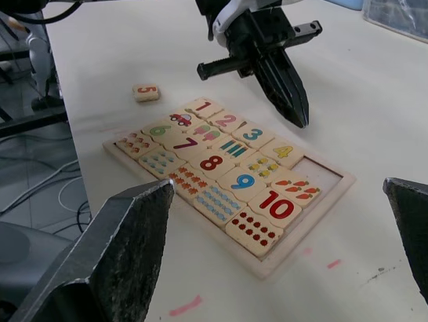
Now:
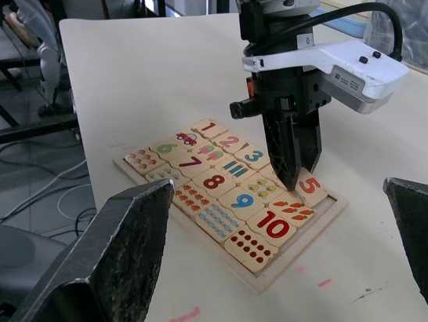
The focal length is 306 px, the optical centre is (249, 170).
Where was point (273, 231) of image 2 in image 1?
[277, 211]
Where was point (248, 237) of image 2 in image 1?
[251, 219]
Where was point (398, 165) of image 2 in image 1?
[405, 138]
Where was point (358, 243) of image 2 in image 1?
[368, 220]
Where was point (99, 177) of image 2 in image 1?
[89, 163]
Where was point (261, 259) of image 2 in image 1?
[265, 242]
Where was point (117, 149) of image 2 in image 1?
[108, 134]
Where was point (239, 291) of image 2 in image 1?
[243, 277]
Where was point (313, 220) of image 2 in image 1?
[319, 198]
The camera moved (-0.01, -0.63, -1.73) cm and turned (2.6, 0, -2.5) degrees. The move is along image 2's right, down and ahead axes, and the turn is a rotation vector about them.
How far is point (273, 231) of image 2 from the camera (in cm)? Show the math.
Match in image 1: (277, 211)
Lens distortion: small
Corrected for the turn = (277, 211) rotated by (-2.6, 0, 2.5) degrees = (275, 226)
Parallax in y = 226 − 231 = -5 px, too small to triangulate
Depth by eye ≈ 24.8 cm
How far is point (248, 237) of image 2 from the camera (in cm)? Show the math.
Match in image 1: (251, 219)
Lens distortion: small
Corrected for the turn = (251, 219) rotated by (-2.6, 0, 2.5) degrees = (249, 233)
Parallax in y = 233 − 237 = -4 px, too small to triangulate
Depth by eye ≈ 24.1 cm
